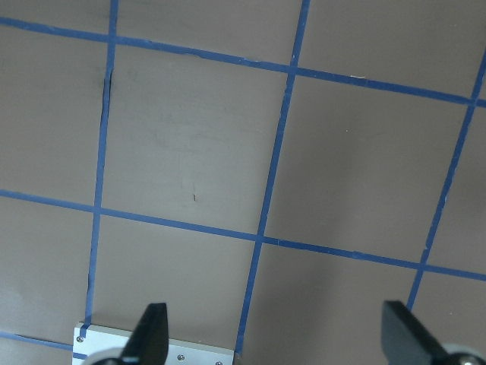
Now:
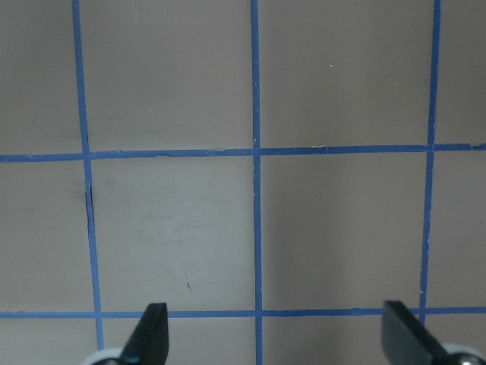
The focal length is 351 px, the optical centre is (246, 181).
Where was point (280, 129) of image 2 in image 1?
[322, 50]
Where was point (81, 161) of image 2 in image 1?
[105, 44]
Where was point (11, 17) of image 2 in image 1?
out of view
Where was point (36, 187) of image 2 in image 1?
[52, 63]
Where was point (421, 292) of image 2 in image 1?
[426, 248]
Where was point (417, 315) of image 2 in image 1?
[415, 270]
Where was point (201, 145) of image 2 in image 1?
[236, 51]
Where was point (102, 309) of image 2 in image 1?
[102, 205]
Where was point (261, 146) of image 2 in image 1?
[299, 65]
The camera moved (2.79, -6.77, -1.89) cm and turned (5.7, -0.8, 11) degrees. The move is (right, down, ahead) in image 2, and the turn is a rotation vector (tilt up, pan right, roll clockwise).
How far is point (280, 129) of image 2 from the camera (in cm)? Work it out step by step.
Match in image 1: (322, 50)
Lens distortion: small
With the camera's turn undone = (322, 50) rotated by (-5.7, 0.8, -11) degrees = (302, 76)
Shift in y = 76 - 129 = -53 px
Pixels from centre = 76 - 181 = -105 px
Depth = (focal length · move down - pixels from centre · move ahead) / shift = (351 · (-6.77) - (-105) · (-1.89)) / (-53) = (-2376.27 - 198.45) / (-53) = -2574.72 / (-53) = 48.6 cm
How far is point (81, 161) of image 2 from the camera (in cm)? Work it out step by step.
Match in image 1: (105, 44)
Lens distortion: small
With the camera's turn undone = (105, 44) rotated by (-5.7, 0.8, -11) degrees = (95, 111)
Shift in y = 111 - 161 = -50 px
Pixels from centre = 111 - 181 = -70 px
Depth = (focal length · move down - pixels from centre · move ahead) / shift = (351 · (-6.77) - (-70) · (-1.89)) / (-50) = (-2376.27 - 132.3) / (-50) = -2508.57 / (-50) = 50.2 cm
